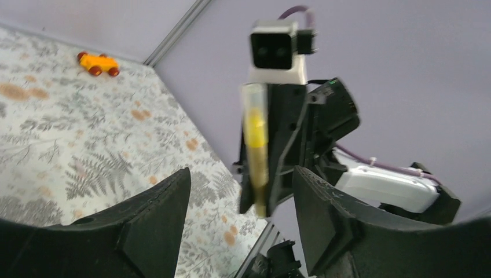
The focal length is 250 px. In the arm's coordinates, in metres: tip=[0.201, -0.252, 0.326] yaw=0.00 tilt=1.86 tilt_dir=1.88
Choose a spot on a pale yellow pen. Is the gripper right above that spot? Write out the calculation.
Pale yellow pen: pixel (255, 90)
Going straight down, the gripper lands: below the picture
Offset right in the picture: about -0.031 m
Offset up in the picture: about 0.005 m
Picture right, in the arm's axes = (cos(yaw), sin(yaw)) = (cos(0.00), sin(0.00)) = (1.000, 0.000)
Picture up, in the arm's axes = (-sin(yaw), cos(yaw)) = (0.000, 1.000)
Move = offset right * picture right + offset up * picture up = -0.031 * (1.000, 0.000) + 0.005 * (0.000, 1.000) = (-0.031, 0.005) m
Goal = tip + move = (0.201, -0.252) + (-0.031, 0.005) = (0.170, -0.247) m
Distance to move = sqrt((-0.031)^2 + 0.005^2) = 0.031 m
Lined up (within 0.02 m)? 0.031 >= 0.02, so no
